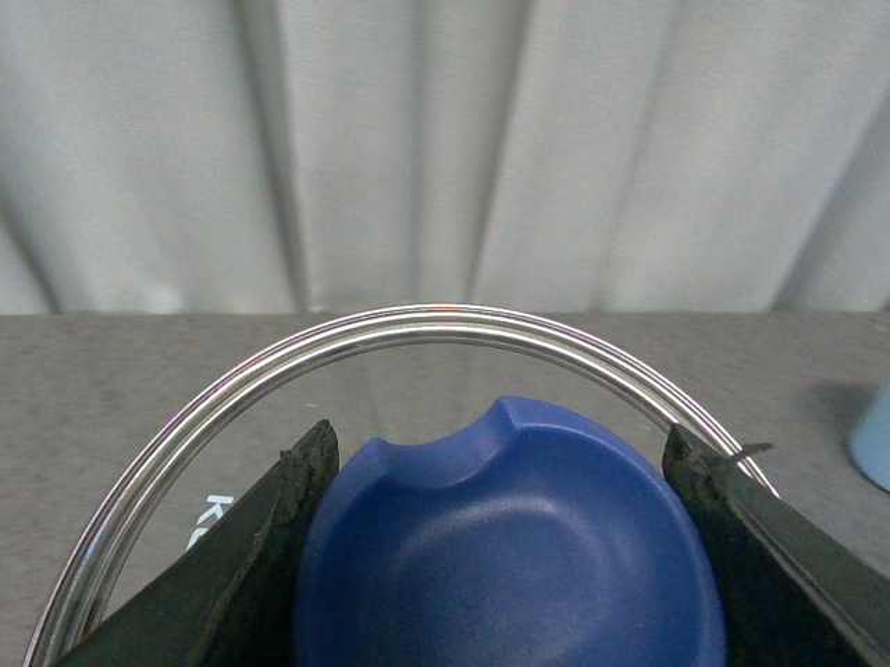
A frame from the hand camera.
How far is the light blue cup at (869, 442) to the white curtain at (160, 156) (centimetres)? Approximately 47.5cm.
